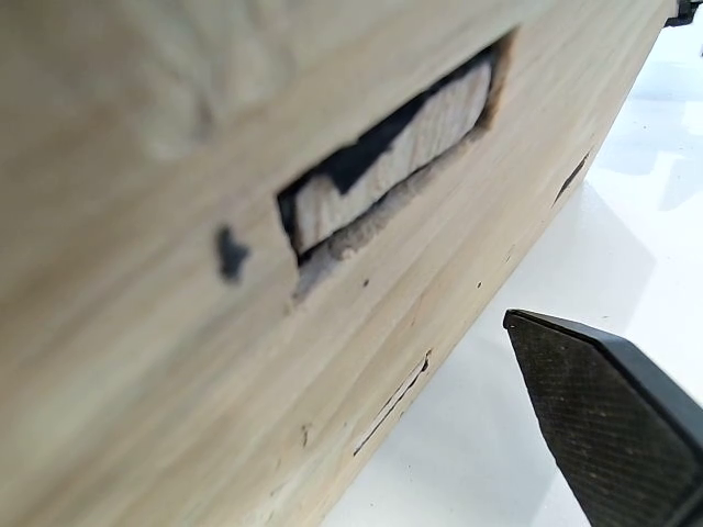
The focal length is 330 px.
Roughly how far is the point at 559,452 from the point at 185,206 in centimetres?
9.8

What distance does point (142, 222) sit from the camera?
6.5 centimetres

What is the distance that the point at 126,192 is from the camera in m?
0.061

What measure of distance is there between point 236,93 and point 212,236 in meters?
0.029

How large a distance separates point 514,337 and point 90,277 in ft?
0.333

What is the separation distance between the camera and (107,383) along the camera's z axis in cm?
7.5

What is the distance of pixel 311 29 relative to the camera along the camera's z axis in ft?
0.226

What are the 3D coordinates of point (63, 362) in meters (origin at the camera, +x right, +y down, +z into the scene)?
(-0.059, 0.015, 0.068)

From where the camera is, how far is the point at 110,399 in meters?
0.077

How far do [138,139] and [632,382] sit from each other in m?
0.100

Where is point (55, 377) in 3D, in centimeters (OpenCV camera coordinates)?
(-6.1, 1.8, 6.8)

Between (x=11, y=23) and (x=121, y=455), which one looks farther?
(x=121, y=455)

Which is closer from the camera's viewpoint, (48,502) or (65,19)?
(65,19)

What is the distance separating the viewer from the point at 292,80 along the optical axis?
7.1 cm

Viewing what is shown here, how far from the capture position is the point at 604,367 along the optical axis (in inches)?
2.64

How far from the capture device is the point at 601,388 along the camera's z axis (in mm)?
67

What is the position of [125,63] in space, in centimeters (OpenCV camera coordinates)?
(-3.7, -3.7, 5.4)

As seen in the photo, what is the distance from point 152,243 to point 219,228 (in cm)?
1.4

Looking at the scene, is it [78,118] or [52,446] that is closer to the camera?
[78,118]

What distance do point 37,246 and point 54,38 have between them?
0.035 m

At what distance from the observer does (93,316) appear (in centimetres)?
6.7
